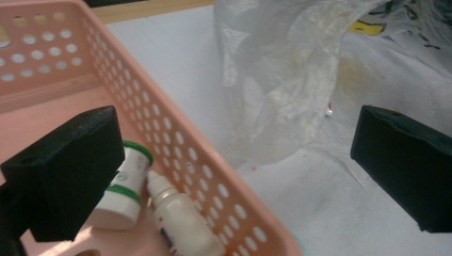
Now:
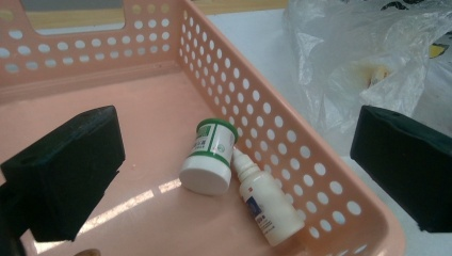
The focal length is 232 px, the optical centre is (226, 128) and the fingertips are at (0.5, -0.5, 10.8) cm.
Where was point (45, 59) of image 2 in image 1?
out of view
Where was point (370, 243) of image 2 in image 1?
out of view
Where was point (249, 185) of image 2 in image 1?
[161, 213]
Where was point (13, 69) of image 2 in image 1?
out of view
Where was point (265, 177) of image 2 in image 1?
[181, 201]
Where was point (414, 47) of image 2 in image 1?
[327, 35]
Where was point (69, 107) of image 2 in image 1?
out of view
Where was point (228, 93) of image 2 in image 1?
[138, 108]
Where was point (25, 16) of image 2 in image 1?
out of view
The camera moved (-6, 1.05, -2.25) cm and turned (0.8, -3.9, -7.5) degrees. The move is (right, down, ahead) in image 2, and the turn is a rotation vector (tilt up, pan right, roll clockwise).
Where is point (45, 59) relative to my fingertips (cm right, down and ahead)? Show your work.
Same point in image 1: out of view, so can't triangulate
Depth ≈ 22.3 cm
Right of the camera ≈ -17.6 cm
Down from the camera ≈ -6.7 cm
Offset = (right, down, depth) - fingertips = (-17.6, -6.7, 22.3) - (0.5, -0.5, 10.8) = (-18.1, -6.2, 11.5) cm
Between the fingers? no
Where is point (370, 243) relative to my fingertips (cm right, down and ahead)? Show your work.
Same point in image 1: out of view, so can't triangulate
Depth ≈ 12.3 cm
Right of the camera = (x - centre x) * depth / focal length = (370 - 226) * 12.3 / 232 = 7.6 cm
Down from the camera = (y - centre y) * depth / focal length = (243 - 128) * 12.3 / 232 = 6.1 cm
Offset = (right, down, depth) - fingertips = (7.6, 6.1, 12.3) - (0.5, -0.5, 10.8) = (7.1, 6.6, 1.5) cm
Between the fingers? no
